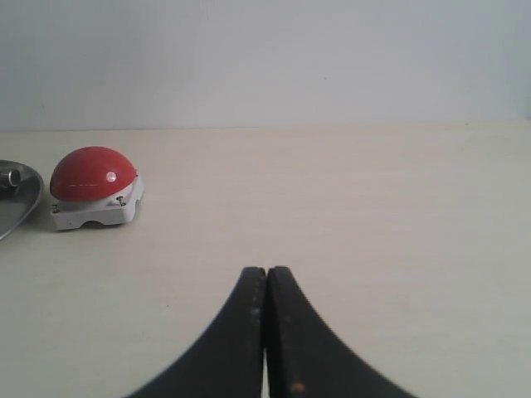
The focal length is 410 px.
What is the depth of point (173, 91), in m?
0.683
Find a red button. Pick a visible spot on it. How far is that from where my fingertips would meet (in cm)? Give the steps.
Where the fingertips would meet: pixel (262, 291), depth: about 12.0 cm
Red button: pixel (91, 173), depth: about 45.4 cm
Ahead = object depth - fingertip depth = 45.4 - 12.0 = 33.4 cm
Right of the fingertips: about -19.0 cm
Down from the fingertips: about -4.2 cm
Total distance = sqrt(ahead^2 + right^2 + down^2) = sqrt(33.4^2 + (-19.0)^2 + (-4.2)^2) = 38.7 cm
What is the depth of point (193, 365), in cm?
7.0
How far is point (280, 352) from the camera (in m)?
0.077
